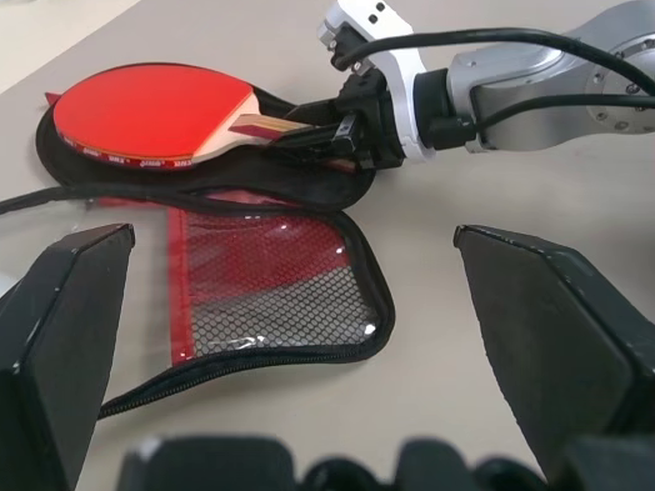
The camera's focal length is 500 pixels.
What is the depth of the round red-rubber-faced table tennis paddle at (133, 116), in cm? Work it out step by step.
True size ≈ 16.9 cm
Opposite edges: (54, 116), (266, 116)
Apparent size = 266 - 54 = 212 px
Distance = focal length · true size / apparent size = 500 · 16.9 / 212 = 39.9 cm
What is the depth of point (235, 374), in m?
0.244
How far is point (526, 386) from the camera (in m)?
0.078
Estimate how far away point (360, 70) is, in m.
0.314
